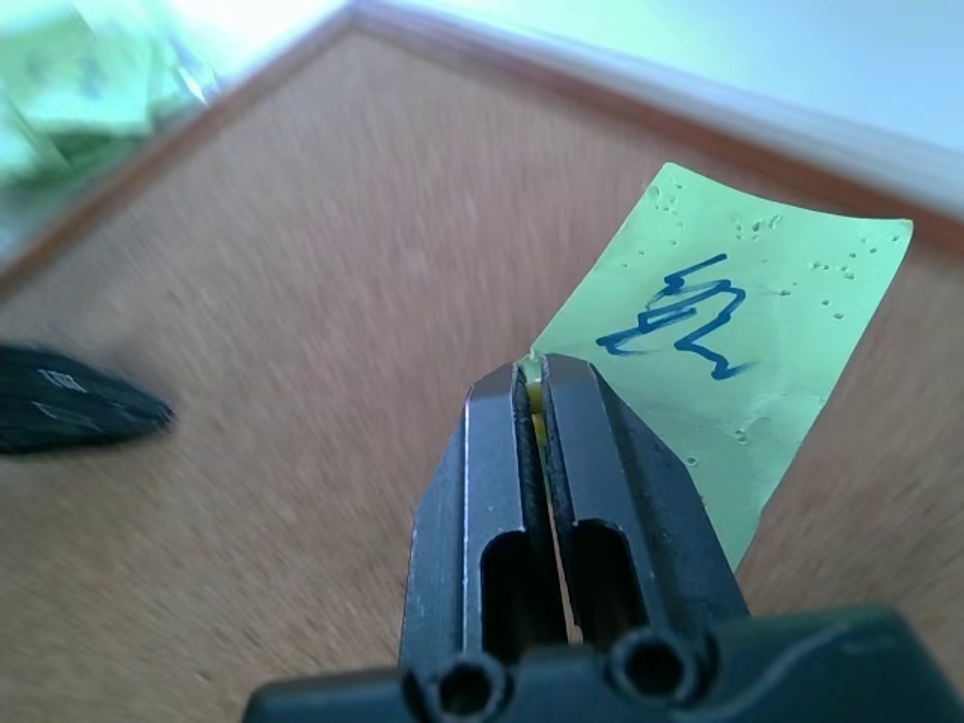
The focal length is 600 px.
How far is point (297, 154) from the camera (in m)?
0.239
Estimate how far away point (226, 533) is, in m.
0.162
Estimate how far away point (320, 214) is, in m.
0.218
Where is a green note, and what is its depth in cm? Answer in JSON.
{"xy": [728, 302], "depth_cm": 13.0}
